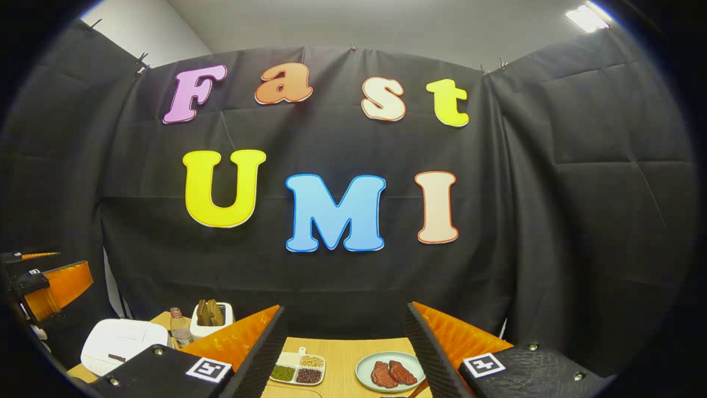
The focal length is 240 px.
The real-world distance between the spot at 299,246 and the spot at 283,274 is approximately 0.134 m.
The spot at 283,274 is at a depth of 0.799 m.
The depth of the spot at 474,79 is 1.017 m.
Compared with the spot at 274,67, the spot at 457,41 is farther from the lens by 0.383 m.
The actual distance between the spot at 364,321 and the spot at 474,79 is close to 1.429 m.
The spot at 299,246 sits 0.814 m from the camera.
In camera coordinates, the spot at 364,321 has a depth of 0.810 m.
